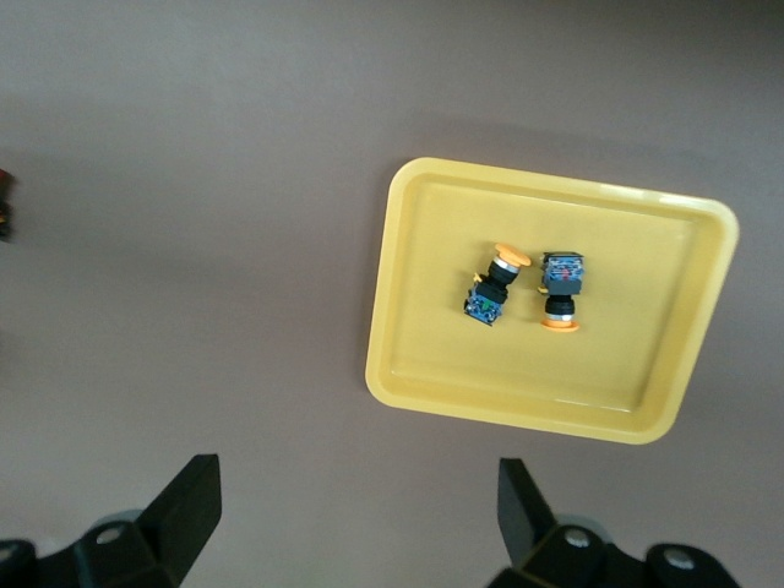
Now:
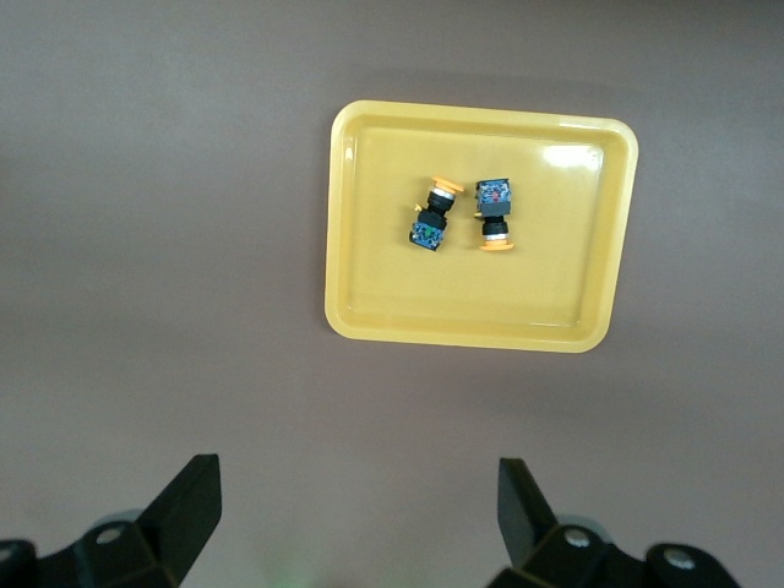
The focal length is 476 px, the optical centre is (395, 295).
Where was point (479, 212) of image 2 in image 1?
[545, 288]
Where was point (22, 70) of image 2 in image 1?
[65, 95]
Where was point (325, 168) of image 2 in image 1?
[378, 223]
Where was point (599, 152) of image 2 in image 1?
[690, 230]
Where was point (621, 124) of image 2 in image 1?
[721, 205]
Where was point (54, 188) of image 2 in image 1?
[91, 219]
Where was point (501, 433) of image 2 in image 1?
hidden
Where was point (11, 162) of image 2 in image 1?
[49, 189]
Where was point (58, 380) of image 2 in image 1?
[85, 411]
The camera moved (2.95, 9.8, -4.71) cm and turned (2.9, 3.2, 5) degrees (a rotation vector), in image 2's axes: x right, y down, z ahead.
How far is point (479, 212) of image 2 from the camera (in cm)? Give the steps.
Same point in image 1: (545, 288)
Lens distortion: small
With the camera's turn undone = (545, 288) rotated by (-2.9, -3.2, -5) degrees = (516, 300)
Shift in y = 300 - 212 = 88 px
Pixels from centre = 300 - 295 = 5 px
Depth = (focal length × move down - pixels from centre × move ahead) / shift = (476 × 9.8 - 5 × (-4.71)) / 88 = (4664.8 - (-23.55)) / 88 = 4688.35 / 88 = 53.3 cm
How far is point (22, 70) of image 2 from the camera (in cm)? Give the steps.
Same point in image 1: (65, 95)
Lens distortion: small
With the camera's turn undone = (65, 95) rotated by (-2.9, -3.2, -5) degrees = (15, 146)
Shift in y = 146 - 70 = 76 px
Pixels from centre = 146 - 295 = -149 px
Depth = (focal length × move down - pixels from centre × move ahead) / shift = (476 × 9.8 - (-149) × (-4.71)) / 76 = (4664.8 - 701.79) / 76 = 3963.01 / 76 = 52.1 cm
